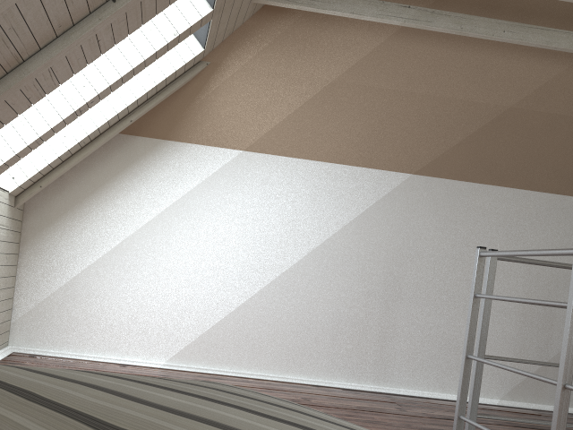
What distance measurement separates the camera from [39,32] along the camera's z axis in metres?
2.24

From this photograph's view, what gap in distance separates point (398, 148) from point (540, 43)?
963 mm

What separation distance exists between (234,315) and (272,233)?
20.7 inches

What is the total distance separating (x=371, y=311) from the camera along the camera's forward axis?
4638mm

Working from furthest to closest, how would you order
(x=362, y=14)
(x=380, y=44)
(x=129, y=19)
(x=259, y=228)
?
(x=259, y=228), (x=380, y=44), (x=362, y=14), (x=129, y=19)

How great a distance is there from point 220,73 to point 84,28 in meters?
1.94

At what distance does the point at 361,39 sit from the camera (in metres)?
4.26

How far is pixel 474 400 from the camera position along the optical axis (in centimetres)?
328

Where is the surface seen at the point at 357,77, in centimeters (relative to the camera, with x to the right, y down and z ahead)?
(38, -74, 438)

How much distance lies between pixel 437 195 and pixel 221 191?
1.28m

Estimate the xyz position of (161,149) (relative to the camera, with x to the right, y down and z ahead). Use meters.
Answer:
(-0.71, -0.37, 4.49)

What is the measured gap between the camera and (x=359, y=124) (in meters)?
4.52

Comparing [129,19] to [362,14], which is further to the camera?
[362,14]

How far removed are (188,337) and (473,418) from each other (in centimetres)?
179

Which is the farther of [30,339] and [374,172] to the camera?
[374,172]

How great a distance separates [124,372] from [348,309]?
1.37 m

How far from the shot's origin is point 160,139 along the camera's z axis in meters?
4.50

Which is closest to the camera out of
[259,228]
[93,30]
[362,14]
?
[93,30]

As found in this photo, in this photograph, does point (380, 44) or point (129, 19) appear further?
point (380, 44)

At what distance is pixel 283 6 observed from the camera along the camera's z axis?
12.6ft

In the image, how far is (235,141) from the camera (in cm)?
453

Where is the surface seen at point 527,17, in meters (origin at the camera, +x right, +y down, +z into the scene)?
(1.24, -1.01, 4.26)

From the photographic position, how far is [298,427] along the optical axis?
488 millimetres
